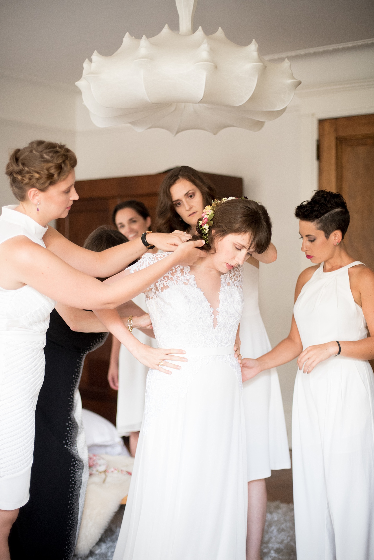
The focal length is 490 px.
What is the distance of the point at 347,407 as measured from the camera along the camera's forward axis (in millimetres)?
2057

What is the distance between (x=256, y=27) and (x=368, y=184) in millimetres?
1468

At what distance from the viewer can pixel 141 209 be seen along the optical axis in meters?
3.63

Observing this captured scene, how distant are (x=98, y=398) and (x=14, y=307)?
318 centimetres

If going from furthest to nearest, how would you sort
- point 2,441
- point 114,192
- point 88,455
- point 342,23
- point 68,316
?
point 114,192 > point 342,23 > point 88,455 > point 68,316 > point 2,441

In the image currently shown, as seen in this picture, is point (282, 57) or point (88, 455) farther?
point (282, 57)

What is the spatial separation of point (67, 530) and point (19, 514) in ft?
0.77

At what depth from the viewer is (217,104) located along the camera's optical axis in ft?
5.85

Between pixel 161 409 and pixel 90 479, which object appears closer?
pixel 161 409

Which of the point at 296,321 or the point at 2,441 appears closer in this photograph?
the point at 2,441

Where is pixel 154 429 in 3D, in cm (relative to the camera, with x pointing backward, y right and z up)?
(-182, -12, -56)

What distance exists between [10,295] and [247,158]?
319 cm

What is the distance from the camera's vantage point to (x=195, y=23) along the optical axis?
11.7 ft

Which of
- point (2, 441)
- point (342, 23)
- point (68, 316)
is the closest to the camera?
point (2, 441)

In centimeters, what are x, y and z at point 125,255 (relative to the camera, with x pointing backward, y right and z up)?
(-209, -26, 10)

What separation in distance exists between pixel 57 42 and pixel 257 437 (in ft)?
10.9

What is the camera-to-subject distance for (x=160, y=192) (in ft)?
8.41

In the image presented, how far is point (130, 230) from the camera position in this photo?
3602mm

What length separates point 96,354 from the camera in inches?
182

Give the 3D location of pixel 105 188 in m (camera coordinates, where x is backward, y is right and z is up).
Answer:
(-4.51, -0.75, 0.85)

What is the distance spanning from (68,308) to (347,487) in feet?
4.47

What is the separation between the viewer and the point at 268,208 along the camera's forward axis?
428 centimetres

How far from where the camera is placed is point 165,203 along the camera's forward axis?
99.6 inches
